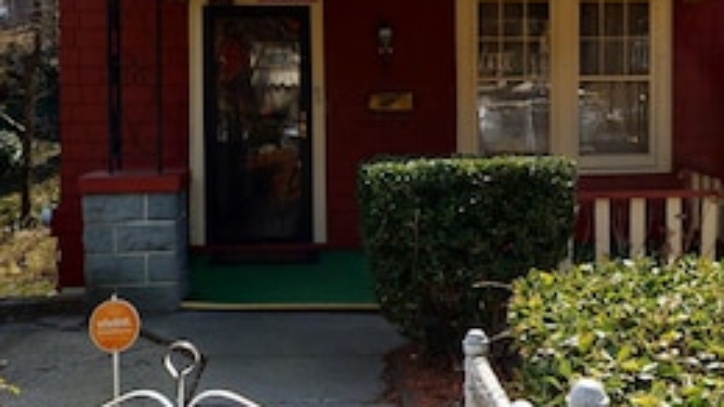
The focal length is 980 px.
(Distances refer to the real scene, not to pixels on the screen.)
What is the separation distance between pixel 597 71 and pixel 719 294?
20.8 ft

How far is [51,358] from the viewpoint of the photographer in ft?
21.2

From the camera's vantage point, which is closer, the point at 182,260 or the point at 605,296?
the point at 605,296

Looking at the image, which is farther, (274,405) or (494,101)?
(494,101)

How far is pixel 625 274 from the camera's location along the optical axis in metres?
3.17

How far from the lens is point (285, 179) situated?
8.98 meters

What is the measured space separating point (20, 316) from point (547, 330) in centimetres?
596

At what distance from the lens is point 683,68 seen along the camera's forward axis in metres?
8.92

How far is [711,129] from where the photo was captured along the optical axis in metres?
9.00

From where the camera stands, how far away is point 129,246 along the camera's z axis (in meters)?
7.30

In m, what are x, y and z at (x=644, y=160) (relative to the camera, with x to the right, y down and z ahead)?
(2.67, -0.40, 8.97)

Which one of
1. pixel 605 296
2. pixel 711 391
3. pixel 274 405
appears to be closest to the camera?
pixel 711 391

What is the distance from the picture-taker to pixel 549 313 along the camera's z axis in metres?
2.80

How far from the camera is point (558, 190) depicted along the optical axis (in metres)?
5.66

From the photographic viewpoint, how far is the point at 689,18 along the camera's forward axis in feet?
29.1

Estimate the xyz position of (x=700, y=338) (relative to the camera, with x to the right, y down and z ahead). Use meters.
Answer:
(0.87, 0.35, 2.47)

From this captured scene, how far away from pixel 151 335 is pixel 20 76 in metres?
16.6

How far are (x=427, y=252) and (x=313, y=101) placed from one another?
359 cm

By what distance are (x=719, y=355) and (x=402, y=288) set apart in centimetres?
345

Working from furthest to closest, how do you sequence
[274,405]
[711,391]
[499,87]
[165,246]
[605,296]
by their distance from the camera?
[499,87], [165,246], [274,405], [605,296], [711,391]

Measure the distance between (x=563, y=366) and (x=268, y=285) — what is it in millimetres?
5818

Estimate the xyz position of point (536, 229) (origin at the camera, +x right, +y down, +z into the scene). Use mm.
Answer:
(1019, 152, 5642)

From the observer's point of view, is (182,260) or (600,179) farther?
(600,179)
